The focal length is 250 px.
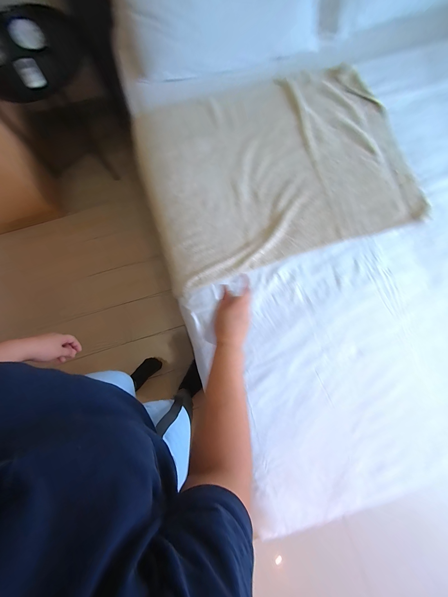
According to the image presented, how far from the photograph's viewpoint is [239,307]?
450 millimetres

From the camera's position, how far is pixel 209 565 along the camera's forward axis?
0.621 ft

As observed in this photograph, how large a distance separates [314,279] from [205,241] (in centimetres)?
37.6

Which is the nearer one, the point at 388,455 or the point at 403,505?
the point at 388,455

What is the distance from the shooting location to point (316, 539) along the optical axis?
63.17 inches

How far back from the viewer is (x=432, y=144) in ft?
3.014

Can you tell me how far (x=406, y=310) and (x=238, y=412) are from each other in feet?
2.328

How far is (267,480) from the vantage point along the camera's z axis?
692mm

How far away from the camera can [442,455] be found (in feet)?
2.317

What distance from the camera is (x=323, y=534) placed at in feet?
5.166

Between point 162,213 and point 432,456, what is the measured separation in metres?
1.086

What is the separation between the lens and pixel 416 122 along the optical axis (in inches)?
37.02

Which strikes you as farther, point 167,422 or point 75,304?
point 75,304

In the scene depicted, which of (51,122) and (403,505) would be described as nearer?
(51,122)

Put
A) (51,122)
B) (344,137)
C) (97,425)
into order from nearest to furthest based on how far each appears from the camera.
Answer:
1. (97,425)
2. (344,137)
3. (51,122)

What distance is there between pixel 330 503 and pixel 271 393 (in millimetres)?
319

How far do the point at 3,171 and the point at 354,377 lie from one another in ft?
5.899

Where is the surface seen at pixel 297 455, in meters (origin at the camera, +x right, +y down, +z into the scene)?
(0.206, 0.443, 0.706)

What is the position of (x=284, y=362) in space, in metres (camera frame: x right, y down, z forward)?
(0.182, 0.190, 0.752)

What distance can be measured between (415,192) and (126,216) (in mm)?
1365

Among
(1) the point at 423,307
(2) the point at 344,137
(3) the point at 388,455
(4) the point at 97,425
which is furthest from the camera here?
(2) the point at 344,137

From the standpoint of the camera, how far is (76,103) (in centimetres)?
119.8

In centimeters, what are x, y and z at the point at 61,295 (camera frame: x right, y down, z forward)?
(-83.7, -1.5, 129.2)
